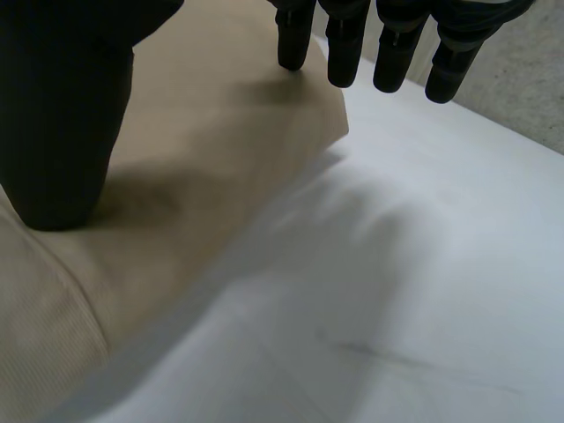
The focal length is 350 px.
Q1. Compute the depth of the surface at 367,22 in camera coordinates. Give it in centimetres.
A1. 61.0 cm.

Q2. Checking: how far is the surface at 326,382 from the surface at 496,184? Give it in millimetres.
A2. 271 mm.

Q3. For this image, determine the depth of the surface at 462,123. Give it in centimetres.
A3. 45.2 cm.

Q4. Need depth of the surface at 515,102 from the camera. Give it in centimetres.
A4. 49.9 cm.

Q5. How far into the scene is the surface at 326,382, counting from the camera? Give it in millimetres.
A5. 121 mm.

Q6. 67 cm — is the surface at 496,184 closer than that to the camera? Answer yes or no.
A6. Yes.

